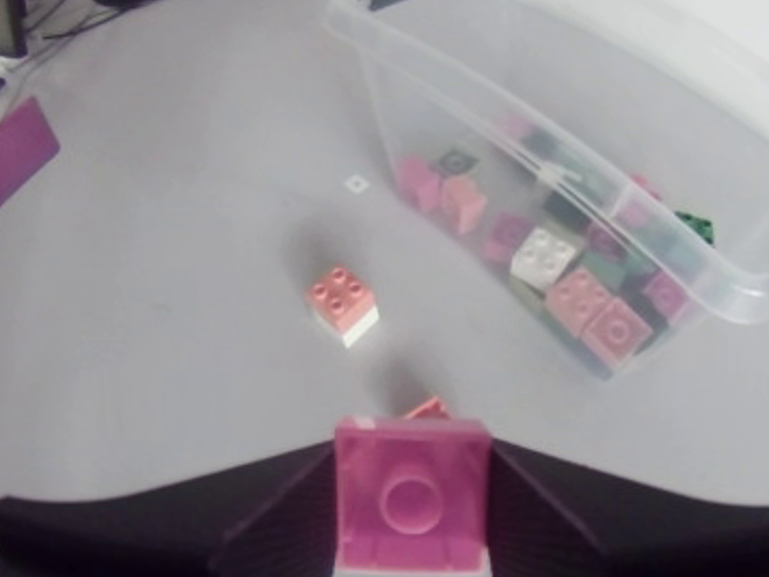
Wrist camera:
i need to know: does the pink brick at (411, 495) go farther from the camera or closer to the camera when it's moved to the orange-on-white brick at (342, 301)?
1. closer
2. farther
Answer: 2
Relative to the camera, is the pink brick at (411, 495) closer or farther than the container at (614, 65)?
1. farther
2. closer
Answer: 2
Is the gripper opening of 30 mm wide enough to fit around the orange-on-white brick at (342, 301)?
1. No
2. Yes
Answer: 1
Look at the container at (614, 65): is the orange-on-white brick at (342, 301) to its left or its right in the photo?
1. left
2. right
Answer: 1
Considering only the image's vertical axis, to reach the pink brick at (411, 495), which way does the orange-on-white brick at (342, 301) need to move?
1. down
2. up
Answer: 1
